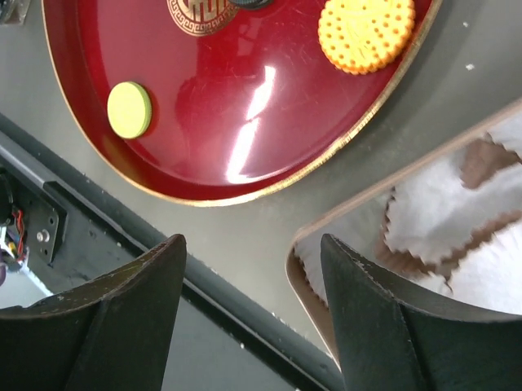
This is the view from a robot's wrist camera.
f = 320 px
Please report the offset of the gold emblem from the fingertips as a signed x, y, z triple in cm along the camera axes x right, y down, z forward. -3.5, -14.8, 6.9
